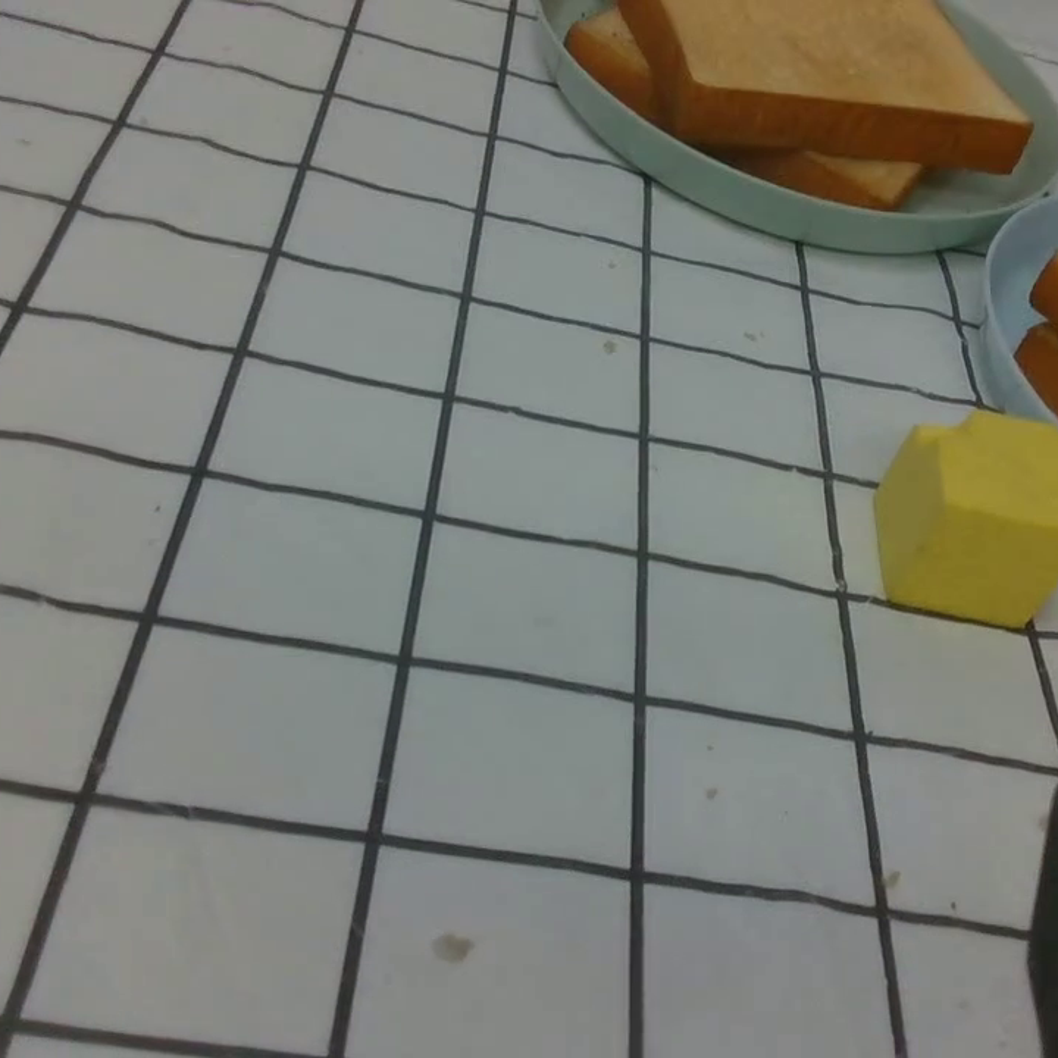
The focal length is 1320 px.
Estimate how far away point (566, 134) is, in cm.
40.7
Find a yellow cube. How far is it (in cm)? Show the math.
Location: (982, 515)
Opposite edges: (960, 619), (1004, 414)
Size in the image = √((1004 - 960)² + (619 - 414)²) = 210 px
True size ≈ 4.8 cm
Distance = focal length × true size / size in the image = 1320 × 4.8 / 210 = 30.2 cm
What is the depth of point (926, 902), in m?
0.251
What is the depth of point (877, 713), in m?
0.281
